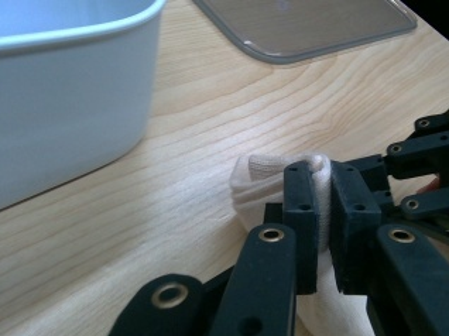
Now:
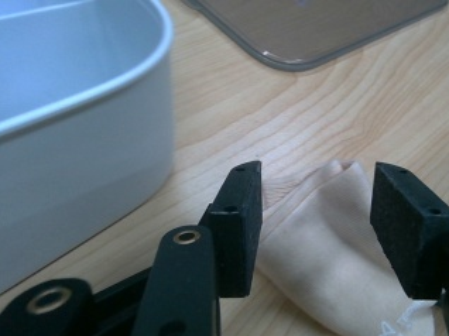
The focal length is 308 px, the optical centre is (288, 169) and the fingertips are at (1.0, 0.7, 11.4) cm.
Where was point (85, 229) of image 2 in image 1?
[50, 176]
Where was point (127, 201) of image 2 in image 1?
[97, 155]
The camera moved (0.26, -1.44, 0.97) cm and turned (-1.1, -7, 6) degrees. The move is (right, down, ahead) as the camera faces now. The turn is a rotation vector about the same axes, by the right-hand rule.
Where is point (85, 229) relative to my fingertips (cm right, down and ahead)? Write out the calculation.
Same point in image 1: (50, 176)
Lens distortion: small
Without the rotation = (50, 176) rotated by (1.1, 7, -6) degrees = (107, 191)
Shift in y = 191 - 229 = -38 px
Pixels from centre = 191 - 169 = 22 px
Depth = (focal length * move down - pixels from centre * move ahead) / shift = (308 * (-1.44) - 22 * 0.97) / (-38) = (-443.52 - 21.34) / (-38) = -464.86 / (-38) = 12.2 cm
Right of the camera = (x - centre x) * depth / focal length = (85 - 288) * 12.2 / 308 = -8.0 cm
Down from the camera = (y - centre y) * depth / focal length = (229 - 169) * 12.2 / 308 = 2.4 cm
From the fingertips = (right, down, depth) - fingertips = (-8.0, 2.4, 12.2) - (1.0, 0.7, 11.4) = (-9.0, 1.7, 0.8) cm
If I closed now, would that point be between the fingertips? no
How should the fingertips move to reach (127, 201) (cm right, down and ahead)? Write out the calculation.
Same point in image 1: (97, 155)
Lens distortion: small
Without the rotation = (97, 155) rotated by (1.1, 7, -6) degrees = (145, 167)
Shift in y = 167 - 201 = -34 px
Pixels from centre = 167 - 169 = -2 px
Depth = (focal length * move down - pixels from centre * move ahead) / shift = (308 * (-1.44) - (-2) * 0.97) / (-34) = (-443.52 - (-1.94)) / (-34) = -441.58 / (-34) = 13.0 cm
Right of the camera = (x - centre x) * depth / focal length = (127 - 288) * 13.0 / 308 = -6.8 cm
Down from the camera = (y - centre y) * depth / focal length = (201 - 169) * 13.0 / 308 = 1.4 cm
From the fingertips = (right, down, depth) - fingertips = (-6.8, 1.4, 13.0) - (1.0, 0.7, 11.4) = (-7.8, 0.7, 1.6) cm
If I closed now, would that point be between the fingertips? no
